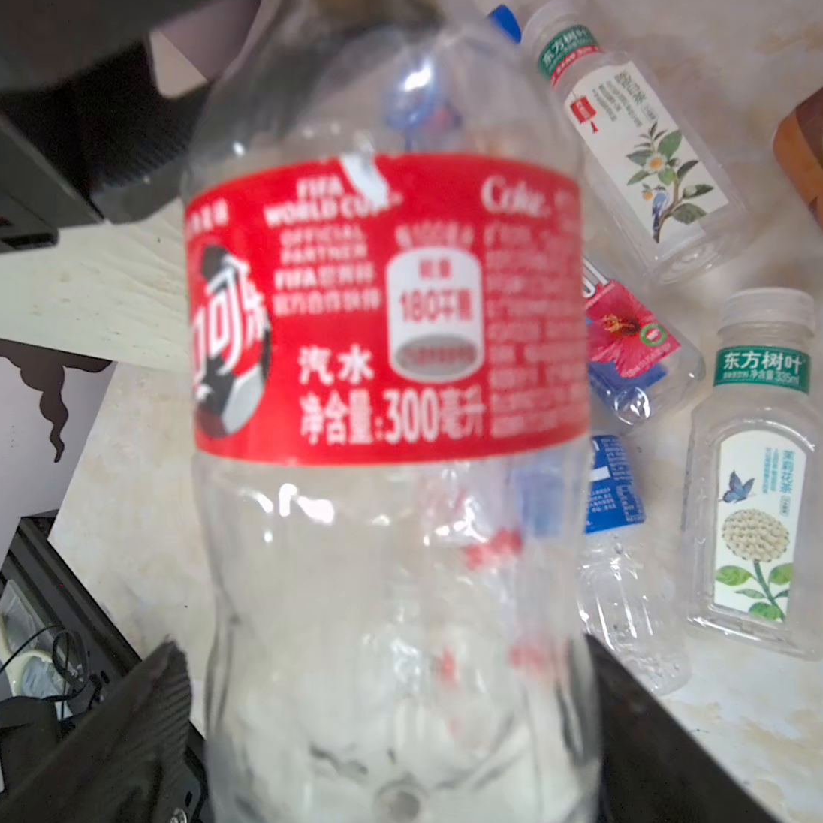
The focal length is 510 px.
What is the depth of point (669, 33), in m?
0.355
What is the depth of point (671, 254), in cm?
27.5
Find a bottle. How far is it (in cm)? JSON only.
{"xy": [761, 453], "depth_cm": 23.5}
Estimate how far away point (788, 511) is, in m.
0.225
